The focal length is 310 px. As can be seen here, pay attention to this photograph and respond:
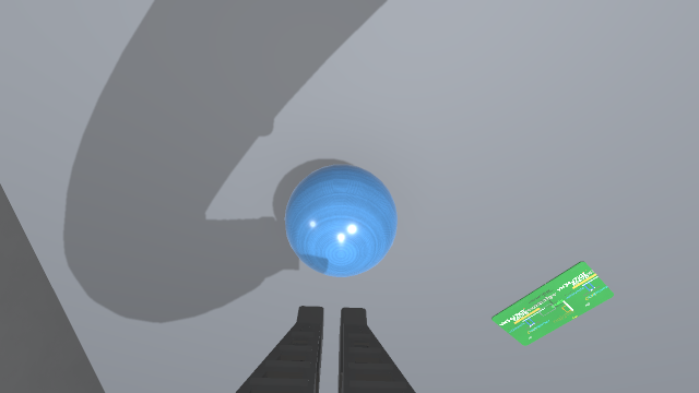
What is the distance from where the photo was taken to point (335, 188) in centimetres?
15.5

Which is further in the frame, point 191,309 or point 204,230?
point 191,309

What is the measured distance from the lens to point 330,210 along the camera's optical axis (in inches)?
5.93

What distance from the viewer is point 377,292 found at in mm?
252

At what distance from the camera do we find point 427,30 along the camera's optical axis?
0.544 ft

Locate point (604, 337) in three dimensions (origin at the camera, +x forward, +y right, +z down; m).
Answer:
(0.282, 0.231, 0.128)

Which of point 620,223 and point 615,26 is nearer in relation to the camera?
point 615,26

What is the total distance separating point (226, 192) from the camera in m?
0.209

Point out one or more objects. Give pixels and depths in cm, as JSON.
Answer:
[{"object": "card", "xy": [554, 304], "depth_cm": 26.0}, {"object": "ball", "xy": [341, 221], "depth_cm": 15.0}]

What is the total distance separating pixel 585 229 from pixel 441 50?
170mm

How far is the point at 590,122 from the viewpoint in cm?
19.0

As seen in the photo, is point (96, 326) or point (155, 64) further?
point (96, 326)

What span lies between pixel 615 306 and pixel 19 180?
0.456 m

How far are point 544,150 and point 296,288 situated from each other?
20.3 cm

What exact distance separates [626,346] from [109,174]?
1.469 feet

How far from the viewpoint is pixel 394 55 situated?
0.171 meters

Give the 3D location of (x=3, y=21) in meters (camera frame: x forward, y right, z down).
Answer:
(0.161, -0.179, -0.091)

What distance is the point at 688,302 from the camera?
0.863 ft
